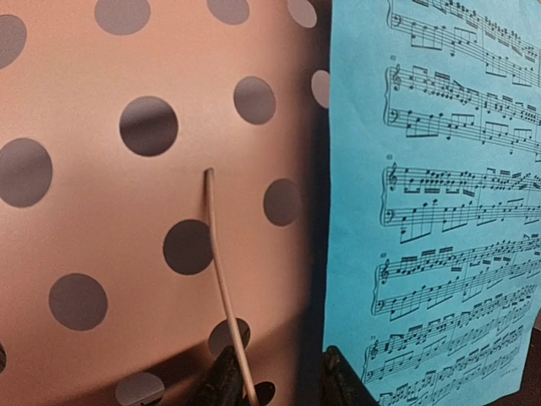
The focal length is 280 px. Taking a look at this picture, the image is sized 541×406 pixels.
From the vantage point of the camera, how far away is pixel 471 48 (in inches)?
3.76

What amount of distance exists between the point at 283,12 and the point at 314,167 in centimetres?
7.4

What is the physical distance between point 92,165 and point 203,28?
0.203 feet

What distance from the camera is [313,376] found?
0.14 meters

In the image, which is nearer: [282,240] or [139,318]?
[139,318]

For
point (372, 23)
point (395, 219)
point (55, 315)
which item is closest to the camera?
point (55, 315)

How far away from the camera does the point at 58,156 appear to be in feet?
0.21

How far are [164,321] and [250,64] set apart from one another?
101 millimetres

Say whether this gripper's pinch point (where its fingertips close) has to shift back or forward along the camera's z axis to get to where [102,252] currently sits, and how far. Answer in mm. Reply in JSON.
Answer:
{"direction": "back", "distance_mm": 18}

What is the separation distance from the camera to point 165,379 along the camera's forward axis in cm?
9.0

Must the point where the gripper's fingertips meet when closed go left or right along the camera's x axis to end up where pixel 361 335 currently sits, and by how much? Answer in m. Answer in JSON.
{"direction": "right", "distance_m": 0.038}

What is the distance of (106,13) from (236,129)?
6.4cm

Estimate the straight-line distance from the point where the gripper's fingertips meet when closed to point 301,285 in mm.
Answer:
41

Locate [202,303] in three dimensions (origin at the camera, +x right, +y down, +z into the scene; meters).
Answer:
(-0.028, 0.034, 0.098)

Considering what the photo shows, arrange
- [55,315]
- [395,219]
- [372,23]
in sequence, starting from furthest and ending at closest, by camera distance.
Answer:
[395,219]
[372,23]
[55,315]

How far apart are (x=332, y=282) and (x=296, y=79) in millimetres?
87

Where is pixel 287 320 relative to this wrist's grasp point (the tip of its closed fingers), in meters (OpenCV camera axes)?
(0.003, -0.003, 0.032)

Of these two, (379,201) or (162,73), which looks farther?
(379,201)

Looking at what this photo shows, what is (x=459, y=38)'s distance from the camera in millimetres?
93

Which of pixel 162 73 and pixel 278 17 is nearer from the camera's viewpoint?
pixel 162 73

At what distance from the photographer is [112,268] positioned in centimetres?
7.7

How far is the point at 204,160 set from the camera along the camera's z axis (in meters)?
0.09

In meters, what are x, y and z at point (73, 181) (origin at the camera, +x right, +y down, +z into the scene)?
(-0.060, -0.009, 0.068)

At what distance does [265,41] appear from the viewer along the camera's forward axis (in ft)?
0.34

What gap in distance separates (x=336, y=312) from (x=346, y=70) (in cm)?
9.7

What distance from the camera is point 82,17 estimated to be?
0.06 metres

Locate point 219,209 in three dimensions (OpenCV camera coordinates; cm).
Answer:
(-2.1, -0.1, 9.9)
